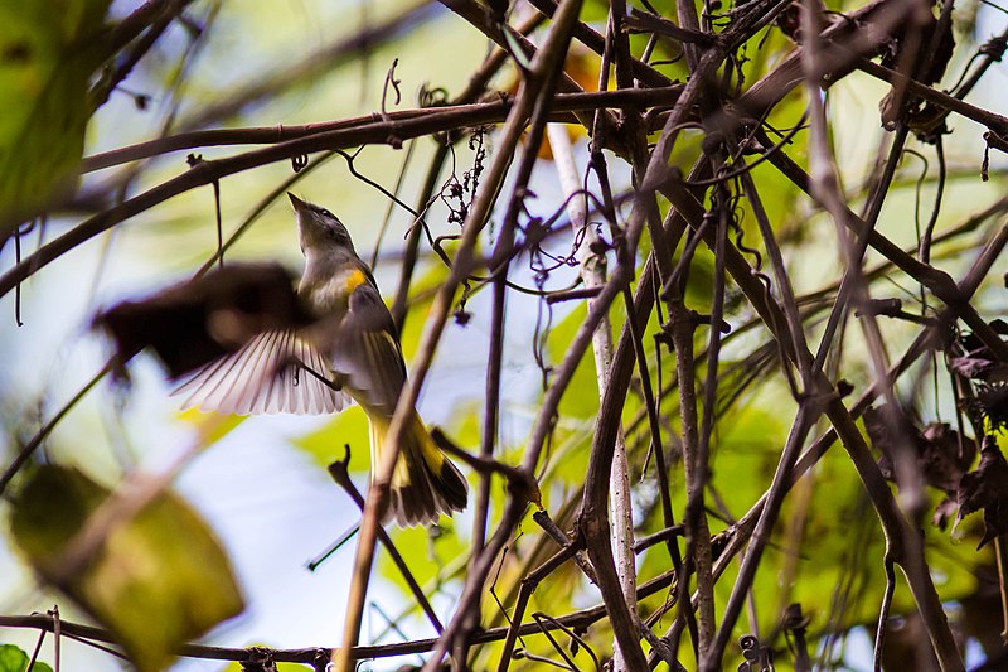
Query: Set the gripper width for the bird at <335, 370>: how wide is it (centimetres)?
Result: About 7.5 centimeters.
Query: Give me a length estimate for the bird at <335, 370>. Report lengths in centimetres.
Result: About 12.0 centimeters.
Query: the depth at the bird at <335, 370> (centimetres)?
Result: About 51.5 centimeters.
